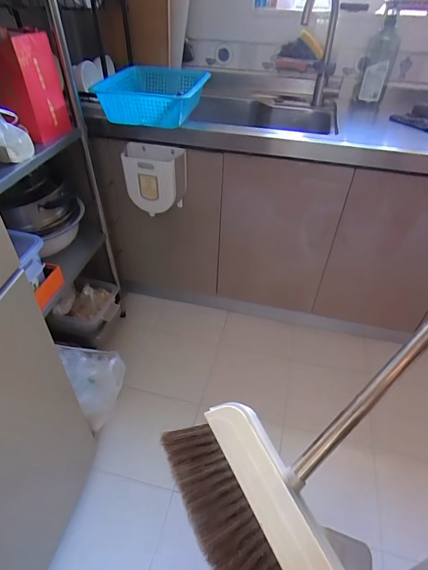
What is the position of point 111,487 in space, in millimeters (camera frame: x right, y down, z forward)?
(-307, 604, 1040)

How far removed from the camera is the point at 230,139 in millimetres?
1036

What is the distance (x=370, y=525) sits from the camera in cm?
98.9

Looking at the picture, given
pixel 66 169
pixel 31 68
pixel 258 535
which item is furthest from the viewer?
pixel 66 169

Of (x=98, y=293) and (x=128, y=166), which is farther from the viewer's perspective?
(x=98, y=293)

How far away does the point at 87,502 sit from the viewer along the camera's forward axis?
3.316 ft

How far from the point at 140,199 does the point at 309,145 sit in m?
0.527

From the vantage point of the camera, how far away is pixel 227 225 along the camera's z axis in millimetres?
2168

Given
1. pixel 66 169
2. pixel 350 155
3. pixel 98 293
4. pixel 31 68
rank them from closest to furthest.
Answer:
pixel 31 68, pixel 350 155, pixel 66 169, pixel 98 293

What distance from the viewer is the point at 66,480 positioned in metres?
0.995

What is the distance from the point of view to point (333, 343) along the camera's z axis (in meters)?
1.514

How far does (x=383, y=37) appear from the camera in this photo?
3.916ft

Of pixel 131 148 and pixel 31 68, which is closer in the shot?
pixel 31 68

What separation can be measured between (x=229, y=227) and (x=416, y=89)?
3.785 feet

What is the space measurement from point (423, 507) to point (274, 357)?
699mm

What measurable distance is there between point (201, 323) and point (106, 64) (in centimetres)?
101.9

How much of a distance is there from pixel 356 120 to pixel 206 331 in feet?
3.230

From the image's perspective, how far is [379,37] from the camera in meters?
1.195

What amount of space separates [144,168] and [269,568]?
98.0 cm

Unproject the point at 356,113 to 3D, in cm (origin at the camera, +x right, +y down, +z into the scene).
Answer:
(50.0, -59.9, 125.7)

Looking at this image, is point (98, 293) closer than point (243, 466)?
No

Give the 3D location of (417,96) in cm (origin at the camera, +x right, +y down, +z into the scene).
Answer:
(70.9, -65.8, 125.6)

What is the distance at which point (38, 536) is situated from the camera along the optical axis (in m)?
0.911
